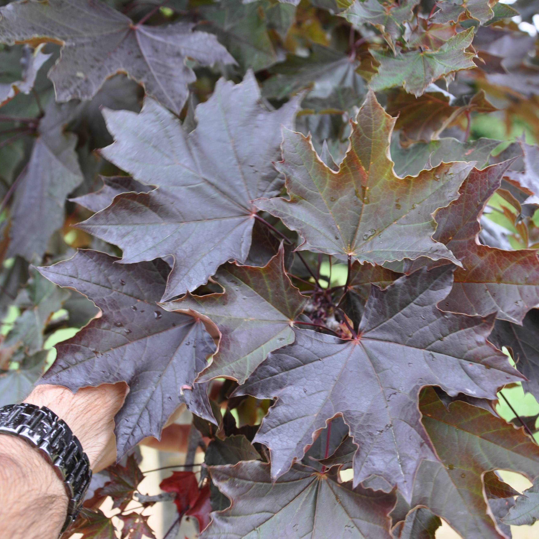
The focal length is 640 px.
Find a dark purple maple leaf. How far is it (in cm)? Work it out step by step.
Pixel: (378, 375)
Edges: (256, 436), (492, 321)
Apparent size = √((492 − 256)² + (436 − 321)²) = 263 px
Real size ≈ 13.3 cm
Distance = focal length × real size / apparent size = 640 × 13.3 / 263 = 32.4 cm
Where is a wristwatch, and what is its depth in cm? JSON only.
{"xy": [43, 440], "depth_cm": 35.9}
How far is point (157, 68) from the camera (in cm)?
46.9
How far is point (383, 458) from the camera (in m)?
0.309
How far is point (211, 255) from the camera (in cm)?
37.1
